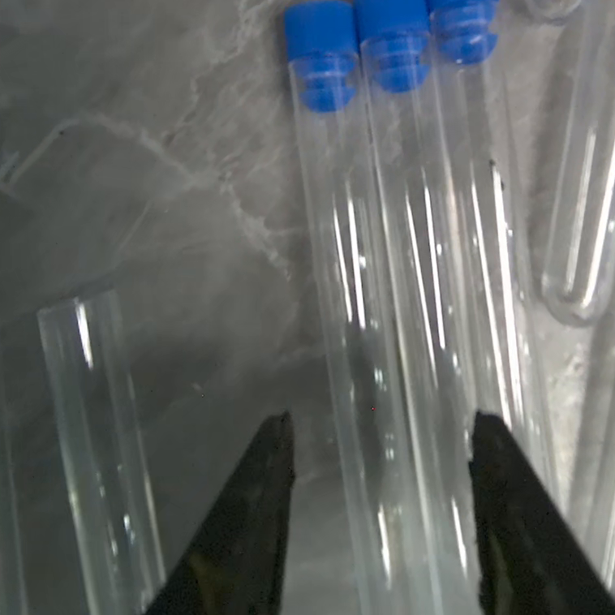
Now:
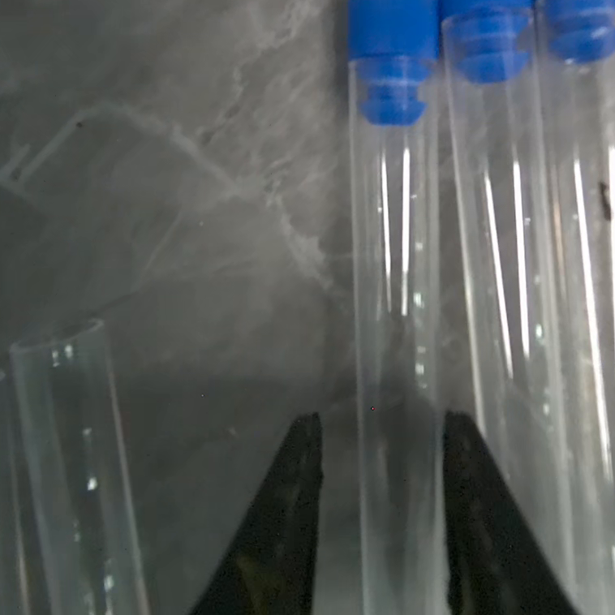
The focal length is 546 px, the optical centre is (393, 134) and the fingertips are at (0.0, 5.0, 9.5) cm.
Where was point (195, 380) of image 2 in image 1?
[163, 346]
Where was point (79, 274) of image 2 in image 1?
[61, 260]
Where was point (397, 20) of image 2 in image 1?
[325, 23]
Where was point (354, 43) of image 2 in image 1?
[291, 47]
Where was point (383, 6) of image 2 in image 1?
[312, 12]
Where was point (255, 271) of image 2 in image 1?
[212, 248]
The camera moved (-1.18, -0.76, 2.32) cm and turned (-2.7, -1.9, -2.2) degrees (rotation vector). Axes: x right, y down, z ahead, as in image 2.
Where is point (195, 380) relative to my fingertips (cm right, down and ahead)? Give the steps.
In image 1: (163, 346)
Lens distortion: small
Without the rotation = (163, 346) rotated by (2.7, 1.9, 2.2) degrees = (180, 306)
Parallax in y = 306 − 380 = -74 px
Pixels from centre = 306 − 134 = 172 px
Depth = (focal length × move down − pixels from centre × move ahead) ÷ parallax = (546 × (-0.76) − 172 × 2.32) ÷ (-74) = (-414.96 − 399.04) ÷ (-74) = -814 ÷ (-74) = 11.0 cm
Right of the camera ≈ -4.0 cm
Down from the camera ≈ 4.6 cm
Offset = (right, down, depth) − fingertips = (-4.0, 4.6, 11.0) − (0.0, 5.0, 9.5) = (-4.0, -0.4, 1.5) cm
Between the fingers? no
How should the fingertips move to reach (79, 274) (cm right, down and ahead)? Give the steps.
In image 1: (61, 260)
Lens distortion: small
Without the rotation = (61, 260) rotated by (2.7, 1.9, 2.2) degrees = (84, 219)
Parallax in y = 219 − 274 = -55 px
Pixels from centre = 219 − 134 = 85 px
Depth = (focal length × move down − pixels from centre × move ahead) ÷ parallax = (546 × (-0.76) − 85 × 2.32) ÷ (-55) = (-414.96 − 197.2) ÷ (-55) = -612.16 ÷ (-55) = 11.1 cm
Right of the camera = (x − centre x) × depth ÷ focal length = (79 − 393) × 11.1 ÷ 546 = -6.4 cm
Down from the camera = (y − centre y) × depth ÷ focal length = (274 − 134) × 11.1 ÷ 546 = 2.8 cm
Offset = (right, down, depth) − fingertips = (-6.4, 2.8, 11.1) − (0.0, 5.0, 9.5) = (-6.4, -2.2, 1.6) cm
Between the fingers? no
